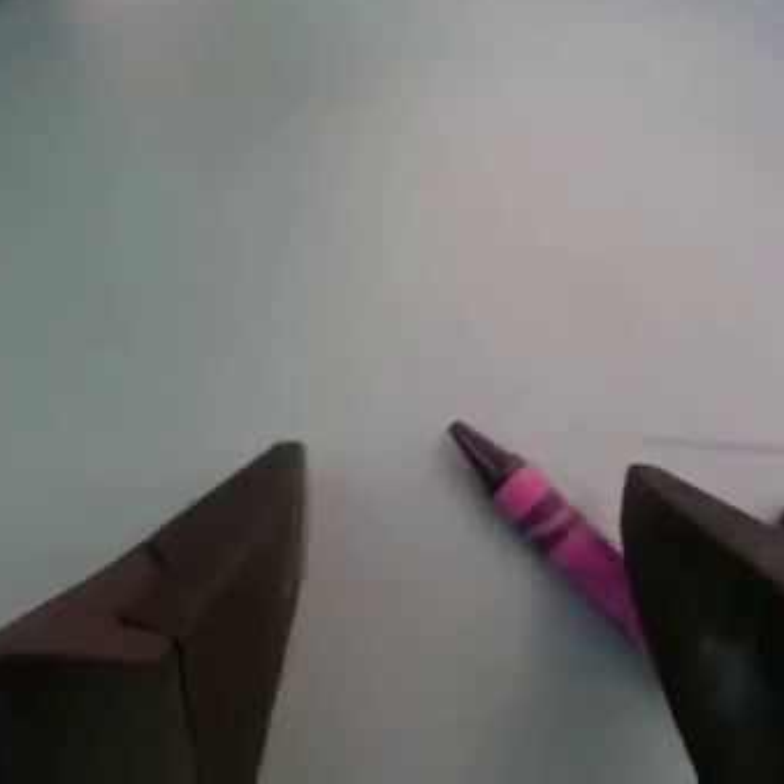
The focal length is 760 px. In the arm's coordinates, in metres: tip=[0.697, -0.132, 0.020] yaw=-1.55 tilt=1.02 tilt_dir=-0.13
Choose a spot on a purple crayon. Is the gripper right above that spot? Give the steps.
Purple crayon: at (541, 525)
Going straight down, the gripper lands at: (467, 503)
Gap right in the image ≈ 0.010 m
Gap up in the image ≈ -0.004 m
Image right, in the arm's axes = (cos(yaw), sin(yaw)) = (cos(-1.55), sin(-1.55)) = (0.021, -1.000)
Image up, in the arm's axes = (-sin(yaw), cos(yaw)) = (1.000, 0.021)
Move = gap right × image right + gap up × image up = 0.010 × (0.021, -1.000) + (-0.004) × (1.000, 0.021) = (-0.004, -0.010) m
Target = tip + move = (0.697, -0.132) + (-0.004, -0.010) = (0.693, -0.142) m
Length of the move = √((-0.004)² + (-0.010)²) = 0.011 m
Lined up (within 0.02 m)? 0.011 < 0.02, so yes
